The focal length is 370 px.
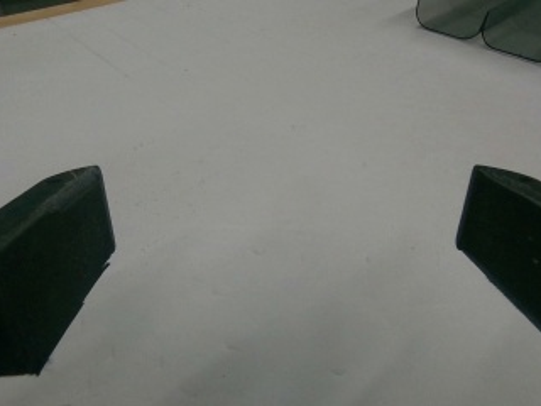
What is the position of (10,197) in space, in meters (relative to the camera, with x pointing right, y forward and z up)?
(-0.123, 0.171, 0.003)

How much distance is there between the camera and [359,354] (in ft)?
0.401

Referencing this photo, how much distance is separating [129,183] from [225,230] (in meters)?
0.058

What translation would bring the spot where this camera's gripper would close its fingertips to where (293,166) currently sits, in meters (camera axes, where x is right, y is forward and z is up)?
(0.008, 0.083, 0.014)

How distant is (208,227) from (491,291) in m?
0.115

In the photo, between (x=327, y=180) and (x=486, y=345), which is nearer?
(x=486, y=345)

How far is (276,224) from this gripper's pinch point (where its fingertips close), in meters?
0.057

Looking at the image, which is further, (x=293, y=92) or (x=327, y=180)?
(x=293, y=92)

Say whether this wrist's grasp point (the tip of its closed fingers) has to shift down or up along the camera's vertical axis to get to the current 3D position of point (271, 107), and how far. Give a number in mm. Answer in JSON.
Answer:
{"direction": "up", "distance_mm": 56}

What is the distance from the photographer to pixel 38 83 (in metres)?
0.249

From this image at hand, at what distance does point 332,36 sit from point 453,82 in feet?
0.365

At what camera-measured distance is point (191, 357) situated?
120 mm

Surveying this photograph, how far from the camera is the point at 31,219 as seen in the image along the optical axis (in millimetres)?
63

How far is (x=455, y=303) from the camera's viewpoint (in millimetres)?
136

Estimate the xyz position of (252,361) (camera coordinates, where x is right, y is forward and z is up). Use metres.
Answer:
(-0.006, 0.120, -0.052)

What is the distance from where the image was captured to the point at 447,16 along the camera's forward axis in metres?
0.335

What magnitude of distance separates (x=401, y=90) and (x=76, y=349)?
237 millimetres

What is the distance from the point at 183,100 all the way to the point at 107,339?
0.159 meters

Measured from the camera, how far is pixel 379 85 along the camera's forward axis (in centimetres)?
25.5

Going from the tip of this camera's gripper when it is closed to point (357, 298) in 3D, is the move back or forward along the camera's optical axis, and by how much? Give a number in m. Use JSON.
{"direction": "forward", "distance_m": 0.029}

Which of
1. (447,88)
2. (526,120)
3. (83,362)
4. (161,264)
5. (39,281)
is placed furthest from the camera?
(447,88)

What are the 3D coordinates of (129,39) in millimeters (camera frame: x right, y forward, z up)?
(-119, 306, 137)

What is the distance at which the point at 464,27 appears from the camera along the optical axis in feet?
1.062

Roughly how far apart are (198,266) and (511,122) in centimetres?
20.6

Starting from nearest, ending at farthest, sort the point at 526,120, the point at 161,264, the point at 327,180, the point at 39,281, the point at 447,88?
the point at 39,281
the point at 161,264
the point at 327,180
the point at 526,120
the point at 447,88

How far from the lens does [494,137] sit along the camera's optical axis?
0.695 ft

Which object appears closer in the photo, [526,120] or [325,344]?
[325,344]
